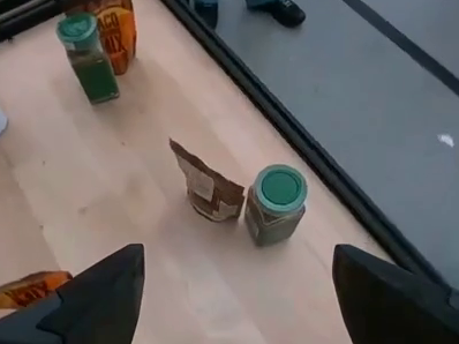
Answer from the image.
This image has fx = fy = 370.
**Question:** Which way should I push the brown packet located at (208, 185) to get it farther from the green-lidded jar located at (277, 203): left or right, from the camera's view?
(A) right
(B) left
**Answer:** (B) left

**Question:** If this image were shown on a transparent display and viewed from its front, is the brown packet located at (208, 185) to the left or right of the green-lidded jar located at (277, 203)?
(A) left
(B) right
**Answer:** (A) left

